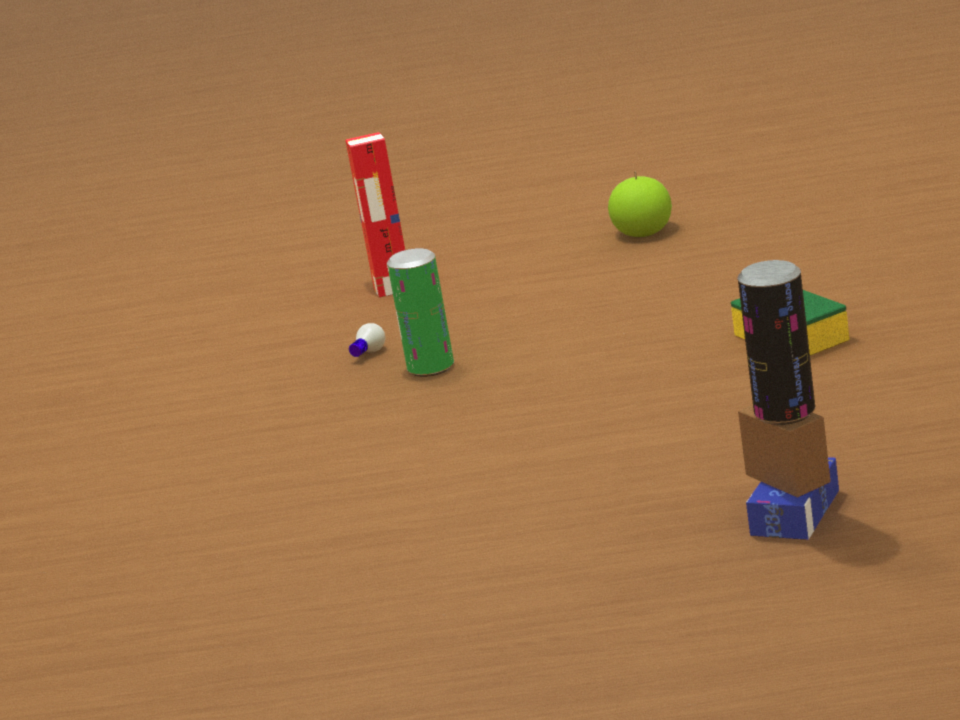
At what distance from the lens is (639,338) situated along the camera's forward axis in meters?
2.23

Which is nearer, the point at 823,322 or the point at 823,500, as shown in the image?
the point at 823,500

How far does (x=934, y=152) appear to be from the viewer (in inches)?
104.86

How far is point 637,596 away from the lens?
1695 mm

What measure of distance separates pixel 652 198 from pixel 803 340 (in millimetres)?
814

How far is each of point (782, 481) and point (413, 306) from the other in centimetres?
57.4

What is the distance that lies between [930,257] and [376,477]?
73.1 centimetres

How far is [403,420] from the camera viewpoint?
2122 millimetres

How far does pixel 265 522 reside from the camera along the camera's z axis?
194.6 cm

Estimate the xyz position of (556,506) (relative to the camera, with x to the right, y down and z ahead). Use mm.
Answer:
(71, 136, 1877)

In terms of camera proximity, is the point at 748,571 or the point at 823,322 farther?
the point at 823,322

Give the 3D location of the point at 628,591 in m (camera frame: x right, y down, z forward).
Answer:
(0.125, 0.196, 1.706)

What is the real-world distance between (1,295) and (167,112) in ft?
2.95

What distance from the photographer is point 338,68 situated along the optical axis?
366.6cm

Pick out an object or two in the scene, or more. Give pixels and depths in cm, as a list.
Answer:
- box (376,205): 244.7 cm

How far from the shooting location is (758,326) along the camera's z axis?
5.569 ft

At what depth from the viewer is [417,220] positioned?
2752 millimetres

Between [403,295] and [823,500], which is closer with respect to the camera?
[823,500]
